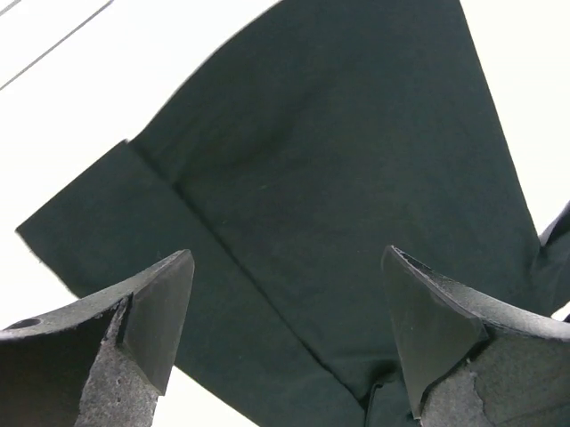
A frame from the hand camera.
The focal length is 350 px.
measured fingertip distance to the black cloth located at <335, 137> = 19.6 cm
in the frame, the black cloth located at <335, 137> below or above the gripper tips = above
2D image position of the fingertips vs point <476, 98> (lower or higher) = lower
